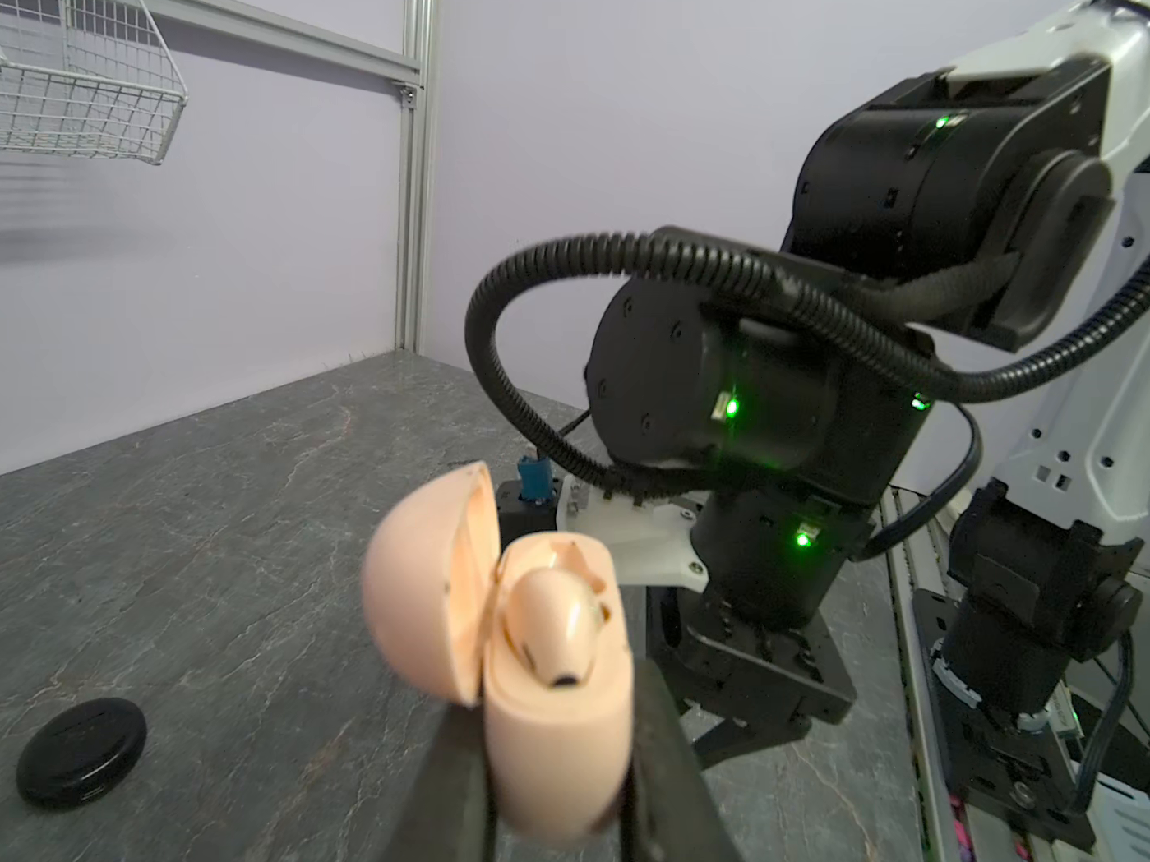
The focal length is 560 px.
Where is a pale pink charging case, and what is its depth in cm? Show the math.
Position in the image: (433, 577)
Endpoints: (450, 701), (615, 580)
Span in the image = √((615 - 450)² + (701 - 580)²) = 205 px
True span ≈ 2.7 cm
Depth = focal length × true span / span in the image = 560 × 2.7 / 205 = 7.4 cm
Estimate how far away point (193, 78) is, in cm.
56.7
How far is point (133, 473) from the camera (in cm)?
49.9
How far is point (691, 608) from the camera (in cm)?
21.0
